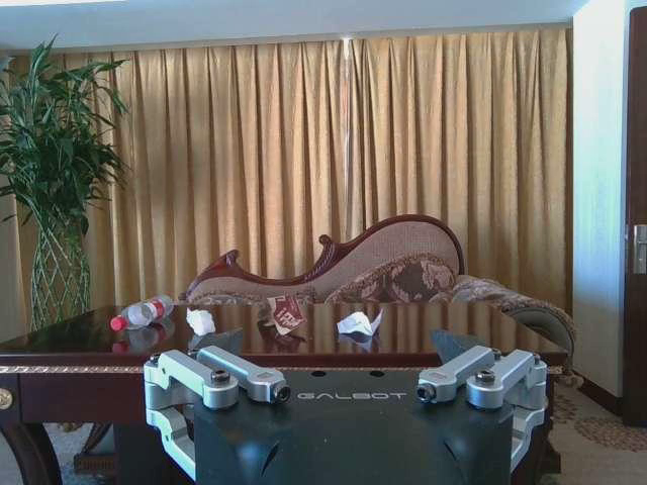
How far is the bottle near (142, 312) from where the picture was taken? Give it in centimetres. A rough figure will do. 96 centimetres
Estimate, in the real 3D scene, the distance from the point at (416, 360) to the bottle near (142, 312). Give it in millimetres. 652 millimetres
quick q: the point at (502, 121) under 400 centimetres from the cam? yes
